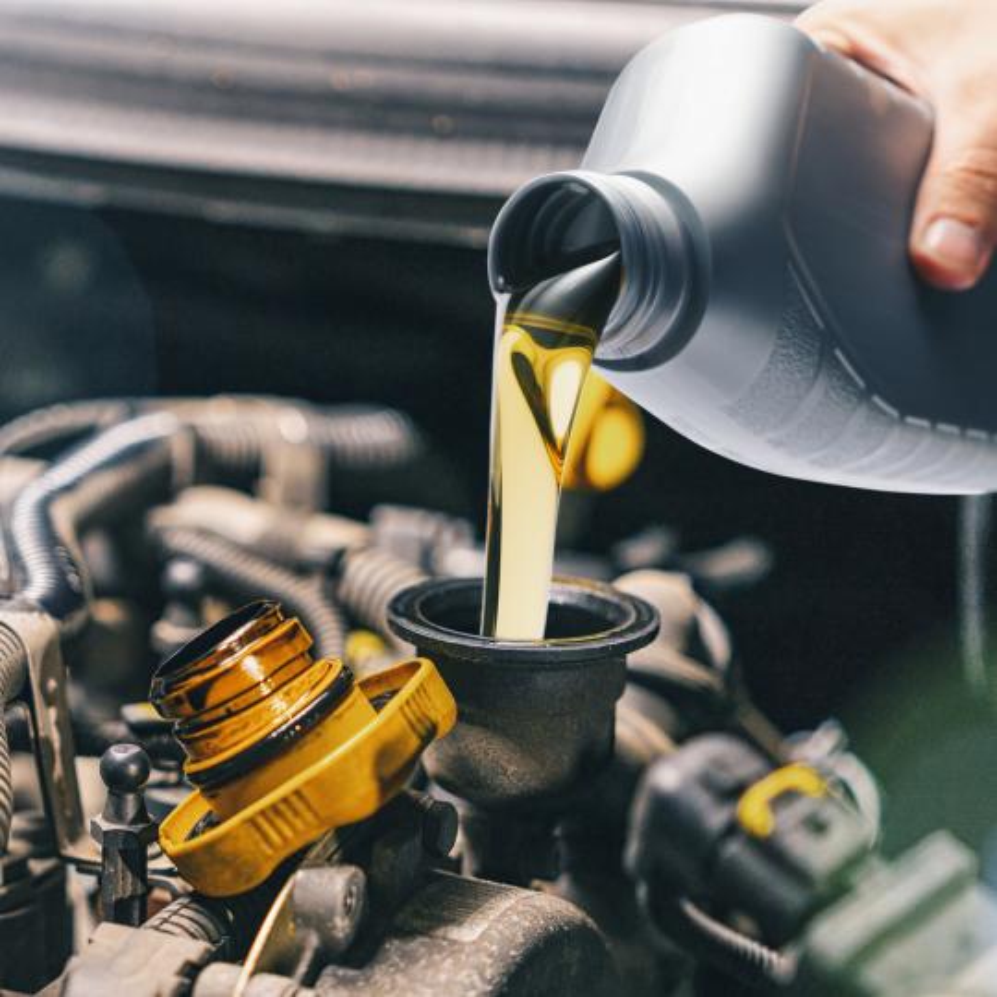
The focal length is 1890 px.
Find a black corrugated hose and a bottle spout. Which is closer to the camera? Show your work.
Black corrugated hose: at (84, 497), depth ~ 53.3 cm
Bottle spout: at (600, 233), depth ~ 41.8 cm
Depths: 41.8 < 53.3
Closer to the camera: bottle spout
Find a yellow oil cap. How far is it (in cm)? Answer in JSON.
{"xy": [285, 743], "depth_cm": 35.0}
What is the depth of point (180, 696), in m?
0.349
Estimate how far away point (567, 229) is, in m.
0.410
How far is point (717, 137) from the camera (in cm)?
40.6
